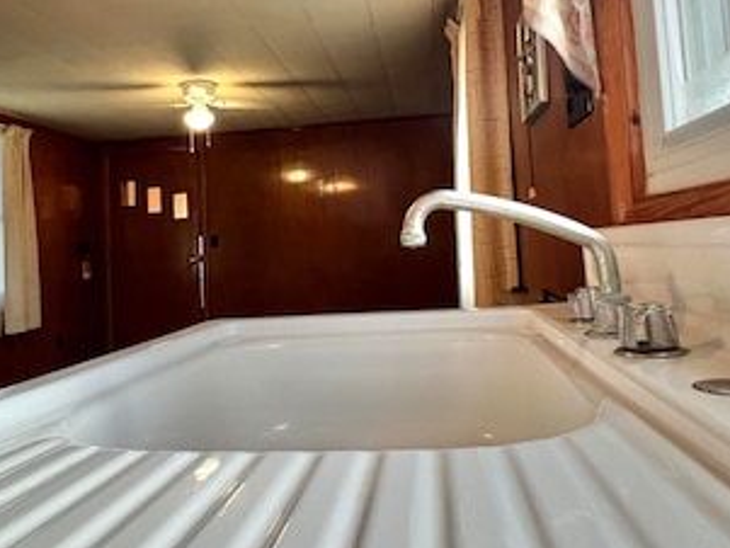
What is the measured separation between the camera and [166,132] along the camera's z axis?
5061mm

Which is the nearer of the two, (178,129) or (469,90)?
(469,90)

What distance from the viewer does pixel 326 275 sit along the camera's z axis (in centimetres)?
517

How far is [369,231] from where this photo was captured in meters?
5.10

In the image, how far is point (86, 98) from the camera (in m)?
3.84

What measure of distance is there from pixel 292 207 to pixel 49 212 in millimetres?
1980

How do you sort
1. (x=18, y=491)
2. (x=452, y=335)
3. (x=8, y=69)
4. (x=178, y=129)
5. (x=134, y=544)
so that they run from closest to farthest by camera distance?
1. (x=134, y=544)
2. (x=18, y=491)
3. (x=452, y=335)
4. (x=8, y=69)
5. (x=178, y=129)

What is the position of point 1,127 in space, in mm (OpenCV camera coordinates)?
(-2632, -1065, 4071)

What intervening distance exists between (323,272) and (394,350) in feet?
13.6

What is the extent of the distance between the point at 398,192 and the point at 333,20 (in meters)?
2.35

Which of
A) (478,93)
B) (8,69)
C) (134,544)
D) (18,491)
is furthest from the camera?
(8,69)

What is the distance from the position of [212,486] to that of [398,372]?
2.19ft

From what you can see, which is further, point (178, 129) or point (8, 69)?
point (178, 129)

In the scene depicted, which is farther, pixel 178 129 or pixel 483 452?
pixel 178 129

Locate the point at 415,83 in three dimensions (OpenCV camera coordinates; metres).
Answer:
(0.32, -1.29, 3.96)

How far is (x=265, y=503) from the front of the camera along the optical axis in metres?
0.37

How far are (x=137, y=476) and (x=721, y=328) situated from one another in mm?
557

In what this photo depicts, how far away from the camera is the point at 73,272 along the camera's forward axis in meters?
5.05

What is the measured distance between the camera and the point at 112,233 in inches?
214

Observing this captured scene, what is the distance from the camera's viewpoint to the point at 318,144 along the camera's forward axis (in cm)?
510

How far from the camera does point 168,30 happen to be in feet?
9.05

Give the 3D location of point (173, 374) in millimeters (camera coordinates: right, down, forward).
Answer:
(-274, 135, 851)
